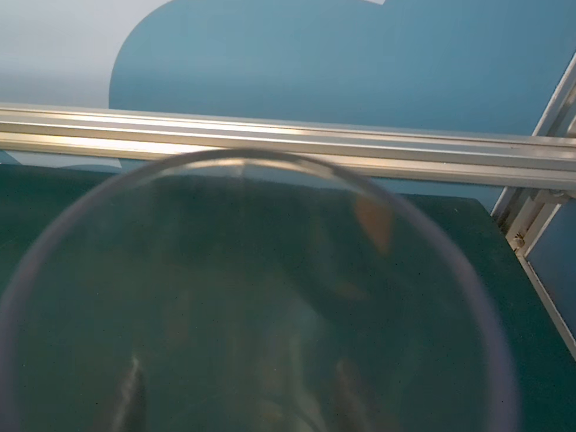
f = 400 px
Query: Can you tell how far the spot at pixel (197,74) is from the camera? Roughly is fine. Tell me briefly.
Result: In this image, the depth of the spot at pixel (197,74) is roughly 35 cm.
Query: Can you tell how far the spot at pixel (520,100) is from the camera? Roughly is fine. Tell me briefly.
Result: In this image, the depth of the spot at pixel (520,100) is roughly 38 cm.
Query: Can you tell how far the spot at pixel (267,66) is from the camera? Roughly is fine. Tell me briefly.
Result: In this image, the depth of the spot at pixel (267,66) is roughly 35 cm.
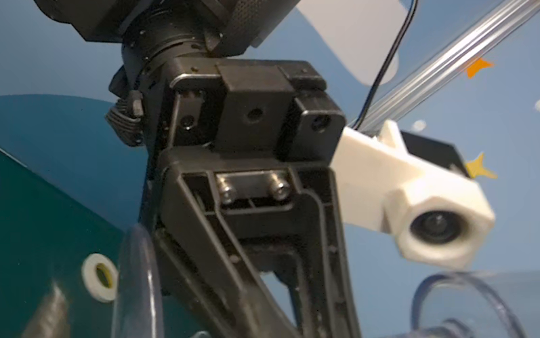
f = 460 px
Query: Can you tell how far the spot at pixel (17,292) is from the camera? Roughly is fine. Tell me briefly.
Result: In this image, the depth of the spot at pixel (17,292) is roughly 59 cm.
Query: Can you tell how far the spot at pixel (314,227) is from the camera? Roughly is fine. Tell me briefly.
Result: In this image, the depth of the spot at pixel (314,227) is roughly 19 cm.
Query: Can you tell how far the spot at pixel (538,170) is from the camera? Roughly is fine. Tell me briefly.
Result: In this image, the depth of the spot at pixel (538,170) is roughly 78 cm.
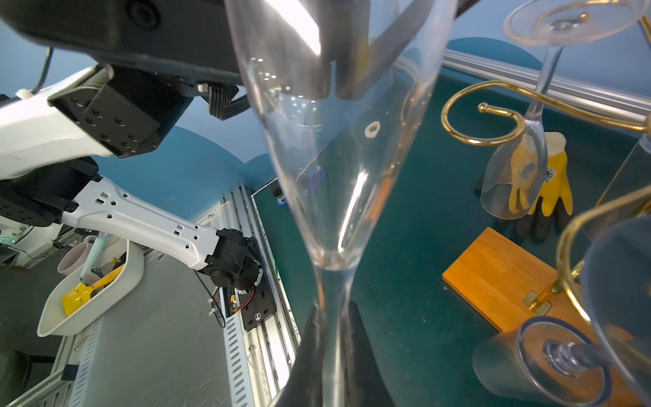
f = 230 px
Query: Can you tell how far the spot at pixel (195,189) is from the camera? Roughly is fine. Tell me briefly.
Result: In this image, the depth of the spot at pixel (195,189) is roughly 70 cm.
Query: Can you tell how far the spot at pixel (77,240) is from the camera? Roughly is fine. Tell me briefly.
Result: In this image, the depth of the spot at pixel (77,240) is roughly 91 cm.
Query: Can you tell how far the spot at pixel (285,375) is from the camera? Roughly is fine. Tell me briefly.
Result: In this image, the depth of the spot at pixel (285,375) is roughly 39 cm.
